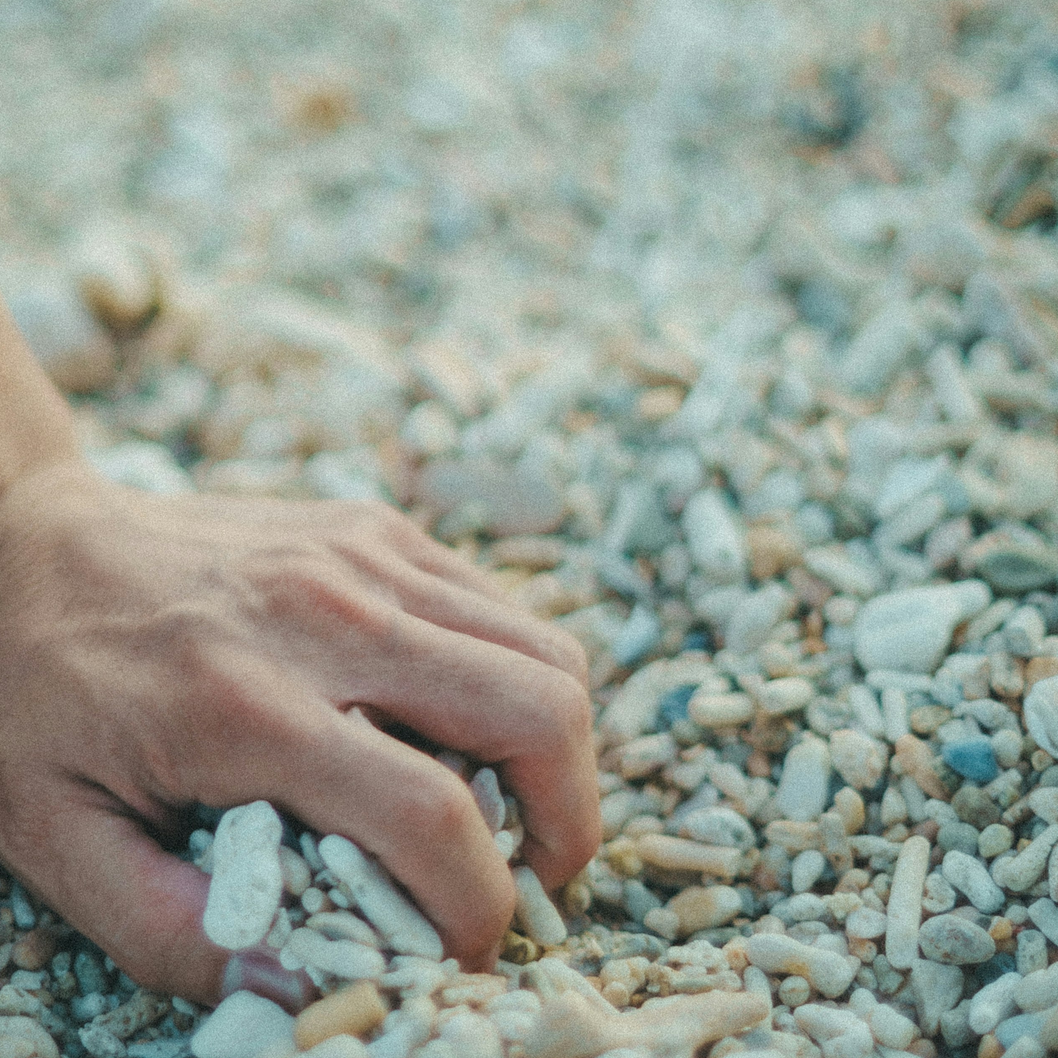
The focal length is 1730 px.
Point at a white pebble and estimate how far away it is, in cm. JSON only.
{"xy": [245, 876], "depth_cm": 30.0}
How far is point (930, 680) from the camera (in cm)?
35.7
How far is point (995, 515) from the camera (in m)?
0.382
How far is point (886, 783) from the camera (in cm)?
34.8
